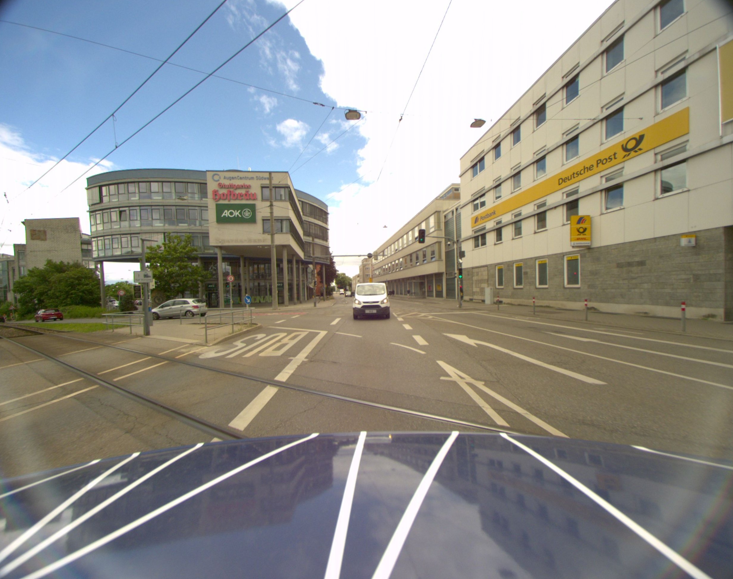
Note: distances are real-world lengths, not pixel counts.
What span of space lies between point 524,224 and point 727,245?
1053cm

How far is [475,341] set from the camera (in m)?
8.28

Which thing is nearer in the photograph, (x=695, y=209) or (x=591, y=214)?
(x=695, y=209)

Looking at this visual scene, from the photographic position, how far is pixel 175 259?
3241 centimetres

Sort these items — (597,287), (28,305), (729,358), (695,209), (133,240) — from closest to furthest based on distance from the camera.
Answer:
(729,358) → (695,209) → (597,287) → (133,240) → (28,305)

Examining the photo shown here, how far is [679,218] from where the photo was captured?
1106 cm

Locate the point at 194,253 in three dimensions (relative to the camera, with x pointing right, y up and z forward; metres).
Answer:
(-22.59, 4.64, 35.64)

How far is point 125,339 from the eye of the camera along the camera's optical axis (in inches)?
459

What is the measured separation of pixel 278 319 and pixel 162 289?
1922cm

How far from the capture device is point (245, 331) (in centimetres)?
1223

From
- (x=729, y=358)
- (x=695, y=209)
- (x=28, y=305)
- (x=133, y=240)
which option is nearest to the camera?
(x=729, y=358)

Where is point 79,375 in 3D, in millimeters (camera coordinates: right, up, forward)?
(-6620, -1981, 6162)

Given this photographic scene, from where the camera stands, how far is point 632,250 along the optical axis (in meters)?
12.8

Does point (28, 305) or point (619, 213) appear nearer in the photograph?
point (619, 213)

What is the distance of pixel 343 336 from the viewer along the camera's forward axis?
10008 mm

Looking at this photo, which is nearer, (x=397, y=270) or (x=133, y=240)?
(x=133, y=240)

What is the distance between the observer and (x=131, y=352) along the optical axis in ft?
28.3

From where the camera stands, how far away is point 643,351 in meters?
6.77

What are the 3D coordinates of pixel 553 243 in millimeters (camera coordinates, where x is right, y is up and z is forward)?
(11684, 2843, 17207)

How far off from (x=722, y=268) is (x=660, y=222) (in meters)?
2.78

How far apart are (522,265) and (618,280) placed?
704cm

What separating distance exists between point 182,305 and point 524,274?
26092mm

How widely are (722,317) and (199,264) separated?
4403 cm
